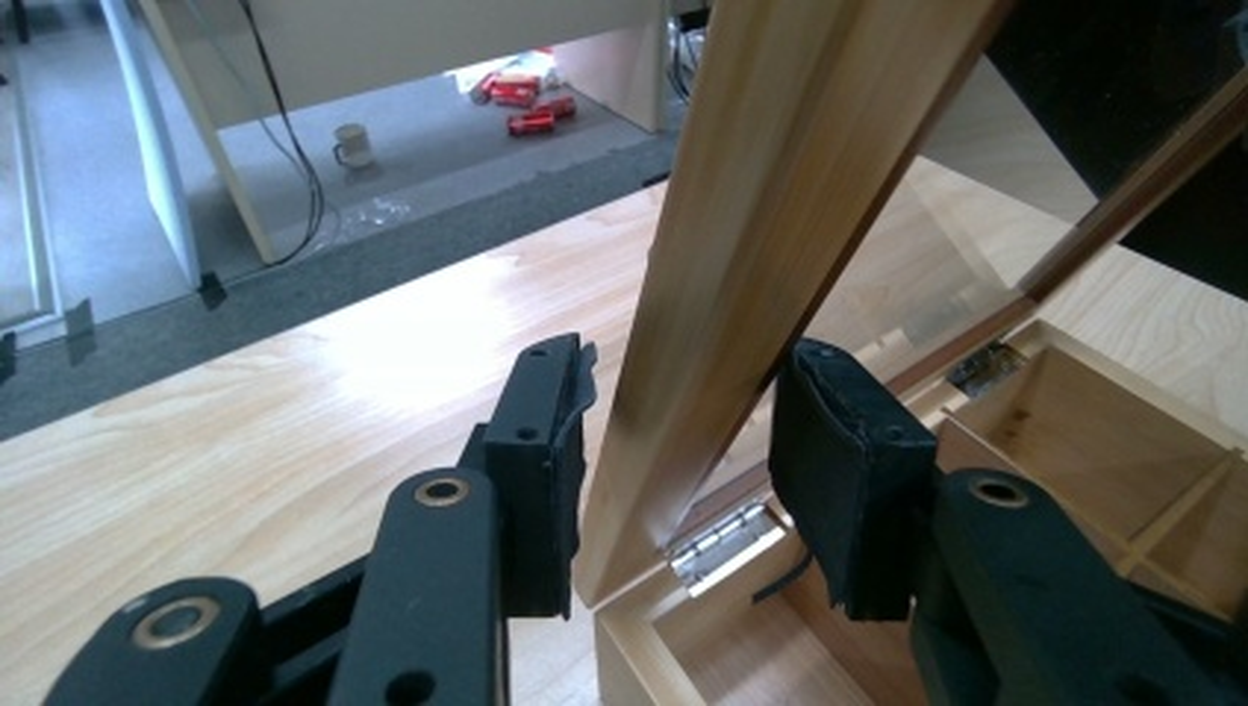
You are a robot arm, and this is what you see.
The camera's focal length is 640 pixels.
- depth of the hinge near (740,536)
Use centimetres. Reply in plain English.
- Roughly 20.3 cm from the viewpoint.
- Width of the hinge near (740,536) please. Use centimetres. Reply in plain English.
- 1.5 cm or so.
